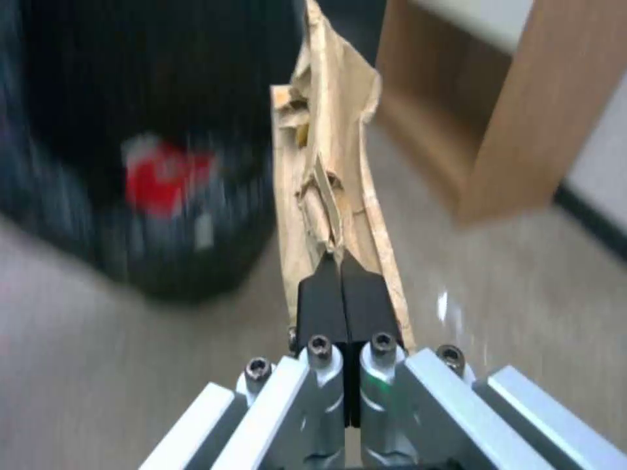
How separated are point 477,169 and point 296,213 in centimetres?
59.1

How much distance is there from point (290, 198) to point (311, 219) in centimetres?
2.4

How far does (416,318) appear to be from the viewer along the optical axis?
48.7cm

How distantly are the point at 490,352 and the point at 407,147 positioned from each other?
0.43m

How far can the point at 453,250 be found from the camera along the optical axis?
59.0 centimetres

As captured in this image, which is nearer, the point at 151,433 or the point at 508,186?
the point at 151,433

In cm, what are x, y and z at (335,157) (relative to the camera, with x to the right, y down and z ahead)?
(1.0, -2.5, 15.0)

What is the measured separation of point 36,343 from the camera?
0.38m

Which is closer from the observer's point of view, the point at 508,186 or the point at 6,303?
the point at 6,303

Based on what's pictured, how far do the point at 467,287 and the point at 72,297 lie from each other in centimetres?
59.0

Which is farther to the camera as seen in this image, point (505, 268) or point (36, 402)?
point (505, 268)

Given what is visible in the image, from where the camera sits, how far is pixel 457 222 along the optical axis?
2.108 ft

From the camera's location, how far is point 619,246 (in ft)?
2.19

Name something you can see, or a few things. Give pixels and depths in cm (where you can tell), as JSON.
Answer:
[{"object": "red-and-white packet", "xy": [166, 179]}, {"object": "paper bag", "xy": [330, 163], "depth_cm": 14.6}]

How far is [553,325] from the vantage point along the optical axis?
20.36 inches

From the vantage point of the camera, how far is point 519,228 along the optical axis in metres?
0.66

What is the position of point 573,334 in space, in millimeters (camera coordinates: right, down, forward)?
(416, 125, 510)

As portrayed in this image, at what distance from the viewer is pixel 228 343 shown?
0.42 meters
